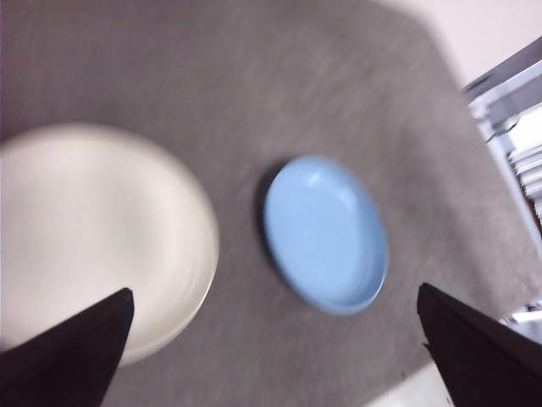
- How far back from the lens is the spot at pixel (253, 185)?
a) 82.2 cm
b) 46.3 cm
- b) 46.3 cm
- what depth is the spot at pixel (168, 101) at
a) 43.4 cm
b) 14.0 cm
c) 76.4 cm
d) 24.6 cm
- a) 43.4 cm
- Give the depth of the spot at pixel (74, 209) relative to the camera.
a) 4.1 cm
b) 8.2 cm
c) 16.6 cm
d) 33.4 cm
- d) 33.4 cm
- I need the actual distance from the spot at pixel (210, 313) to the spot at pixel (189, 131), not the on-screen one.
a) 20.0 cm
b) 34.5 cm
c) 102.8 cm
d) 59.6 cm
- a) 20.0 cm
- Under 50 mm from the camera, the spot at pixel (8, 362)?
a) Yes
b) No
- b) No
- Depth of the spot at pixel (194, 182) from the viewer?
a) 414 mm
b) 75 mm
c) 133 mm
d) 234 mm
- a) 414 mm
